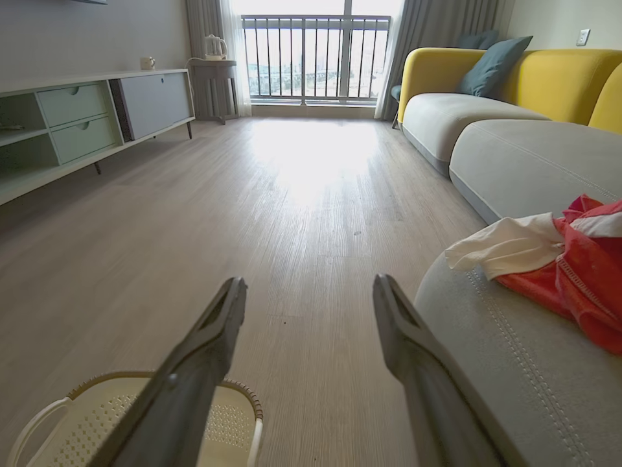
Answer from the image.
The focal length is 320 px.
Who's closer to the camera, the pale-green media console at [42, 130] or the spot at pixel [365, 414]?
The spot at pixel [365, 414] is in front.
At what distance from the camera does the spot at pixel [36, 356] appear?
The spot at pixel [36, 356] sits about 70.7 cm away.
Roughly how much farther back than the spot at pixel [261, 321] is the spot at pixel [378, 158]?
About 130.1 cm further away.
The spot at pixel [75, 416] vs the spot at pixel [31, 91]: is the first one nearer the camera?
Yep
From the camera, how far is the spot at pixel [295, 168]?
It's 191.5 cm away.
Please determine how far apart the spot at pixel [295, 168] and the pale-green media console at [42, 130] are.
My estimate is 119.2 cm.
